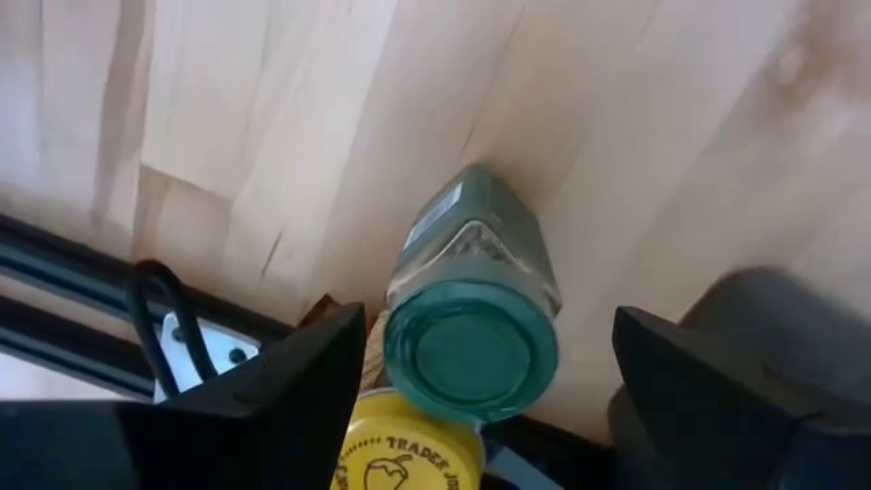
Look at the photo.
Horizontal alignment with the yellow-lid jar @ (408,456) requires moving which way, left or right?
left
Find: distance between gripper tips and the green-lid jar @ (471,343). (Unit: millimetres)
5 millimetres
